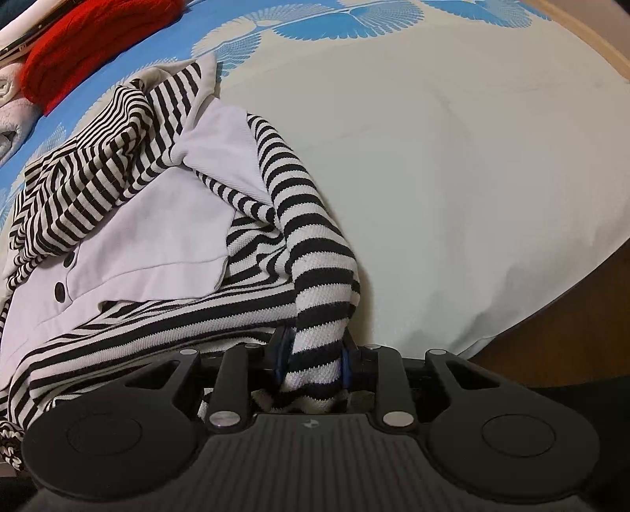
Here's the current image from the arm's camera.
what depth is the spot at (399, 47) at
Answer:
307 mm
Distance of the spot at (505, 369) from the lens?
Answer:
154 mm
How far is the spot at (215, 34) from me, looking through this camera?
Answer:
446 mm
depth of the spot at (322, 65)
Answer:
309 mm
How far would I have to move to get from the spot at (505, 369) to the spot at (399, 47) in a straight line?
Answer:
392 mm
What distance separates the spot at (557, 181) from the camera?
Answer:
193 mm
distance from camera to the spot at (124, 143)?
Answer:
243 mm
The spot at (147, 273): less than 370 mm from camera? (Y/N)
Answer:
Y
